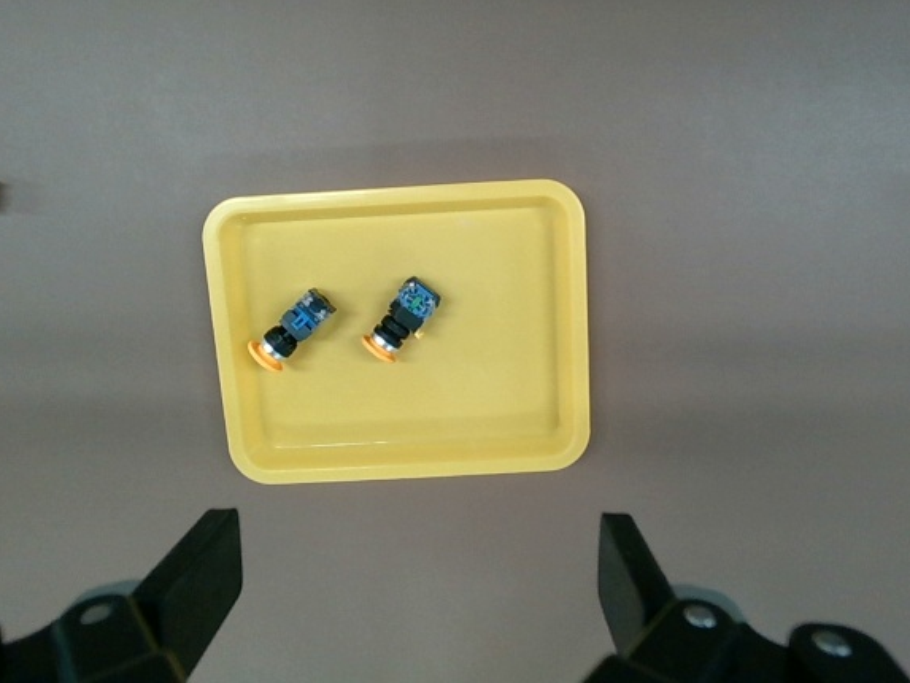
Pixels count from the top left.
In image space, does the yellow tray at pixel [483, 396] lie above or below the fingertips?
above
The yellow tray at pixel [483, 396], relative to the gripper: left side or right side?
right
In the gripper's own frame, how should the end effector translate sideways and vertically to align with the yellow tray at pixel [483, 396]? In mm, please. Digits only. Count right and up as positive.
[30, -76]
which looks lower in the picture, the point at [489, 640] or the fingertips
the point at [489, 640]
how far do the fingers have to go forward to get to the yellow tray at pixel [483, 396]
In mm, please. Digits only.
415
